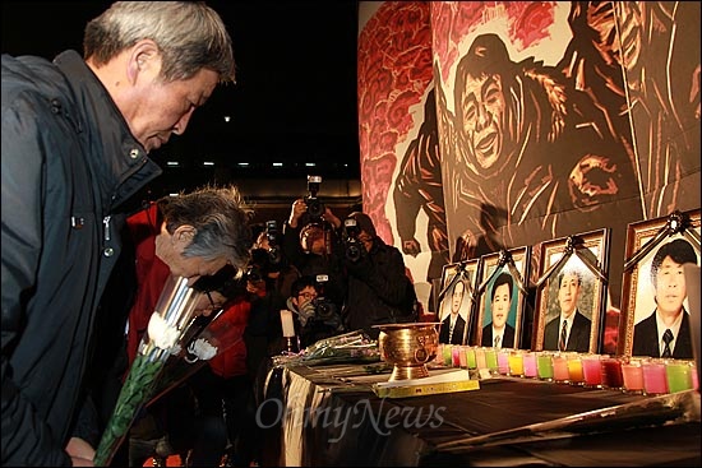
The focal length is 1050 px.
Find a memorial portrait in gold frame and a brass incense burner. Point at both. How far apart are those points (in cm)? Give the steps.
Memorial portrait in gold frame: at (572, 292), depth: about 401.3 cm
Brass incense burner: at (409, 348), depth: about 379.7 cm
Gap across the image: about 66.8 cm
Depth gap = 401.3 - 379.7 = 21.6 cm
Distance = sqrt(gap across the image^2 + depth gap^2) = sqrt(66.8^2 + 21.6^2) = 70.2 cm
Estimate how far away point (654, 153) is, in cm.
390.4
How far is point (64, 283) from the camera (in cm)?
304.4
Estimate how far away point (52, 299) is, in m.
3.033
